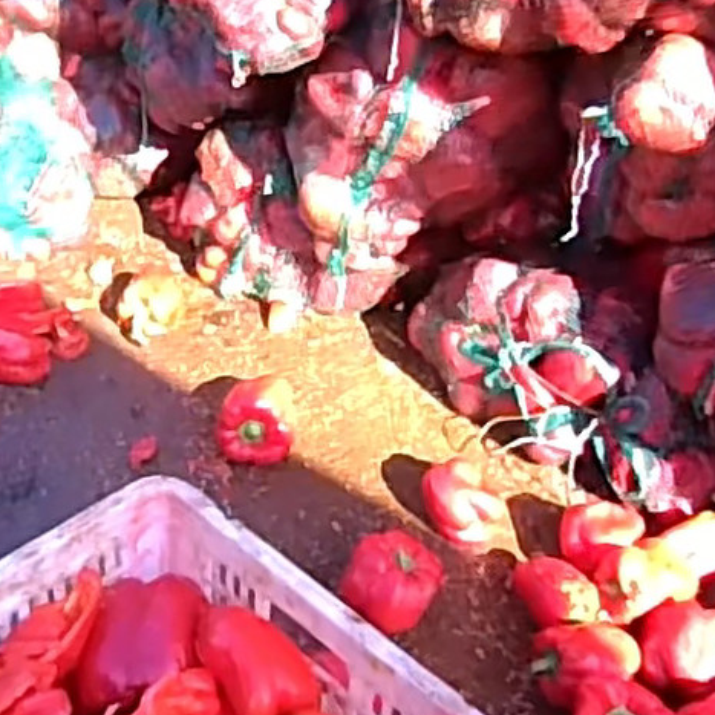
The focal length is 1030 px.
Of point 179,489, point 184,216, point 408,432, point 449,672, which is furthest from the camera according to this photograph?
point 184,216

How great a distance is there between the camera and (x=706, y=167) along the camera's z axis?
3.467ft

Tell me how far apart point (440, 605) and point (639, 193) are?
49.0cm

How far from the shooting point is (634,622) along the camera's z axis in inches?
42.54

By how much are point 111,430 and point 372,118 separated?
1.663ft

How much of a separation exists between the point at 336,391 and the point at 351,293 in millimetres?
161

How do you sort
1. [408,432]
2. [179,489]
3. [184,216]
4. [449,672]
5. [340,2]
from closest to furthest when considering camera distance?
[179,489] < [449,672] < [340,2] < [408,432] < [184,216]

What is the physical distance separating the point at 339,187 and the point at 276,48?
19.9 cm

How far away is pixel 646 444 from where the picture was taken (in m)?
1.222

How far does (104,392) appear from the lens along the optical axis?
4.420ft

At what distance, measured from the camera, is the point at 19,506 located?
118.1cm

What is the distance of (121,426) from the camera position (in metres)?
1.300

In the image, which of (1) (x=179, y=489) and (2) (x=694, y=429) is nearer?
(1) (x=179, y=489)

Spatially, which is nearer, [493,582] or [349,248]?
[493,582]

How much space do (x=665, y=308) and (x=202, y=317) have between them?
657 millimetres

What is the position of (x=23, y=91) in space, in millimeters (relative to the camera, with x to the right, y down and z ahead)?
(-538, -429, 1614)

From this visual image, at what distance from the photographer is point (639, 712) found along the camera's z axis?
0.947m

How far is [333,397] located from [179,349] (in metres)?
0.228

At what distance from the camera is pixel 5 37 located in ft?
5.681

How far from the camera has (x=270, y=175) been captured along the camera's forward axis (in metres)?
1.441

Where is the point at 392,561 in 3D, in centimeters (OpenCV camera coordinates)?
(3.5, 20.9, 107.3)

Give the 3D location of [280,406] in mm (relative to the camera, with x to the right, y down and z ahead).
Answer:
(-93, 59, 1250)

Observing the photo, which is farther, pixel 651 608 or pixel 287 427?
pixel 287 427
